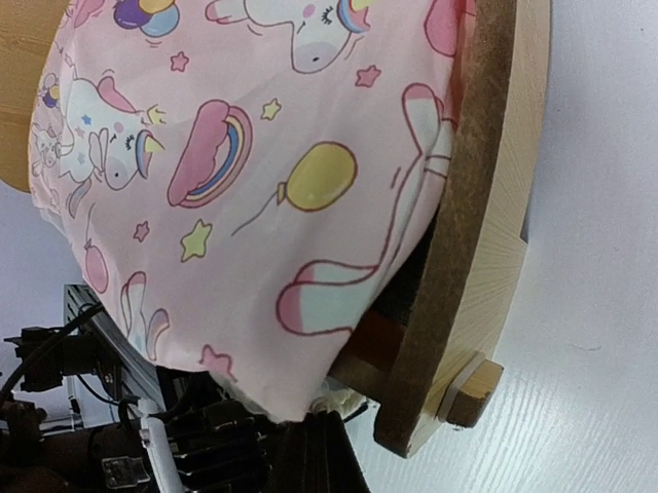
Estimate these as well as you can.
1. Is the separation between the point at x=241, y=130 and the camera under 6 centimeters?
No.
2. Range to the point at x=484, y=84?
6.3 centimeters.
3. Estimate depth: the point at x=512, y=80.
6.2 centimeters.
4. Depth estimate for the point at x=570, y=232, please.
13.6 centimeters.
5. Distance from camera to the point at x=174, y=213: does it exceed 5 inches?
No.
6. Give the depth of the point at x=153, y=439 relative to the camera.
8.8 centimeters.
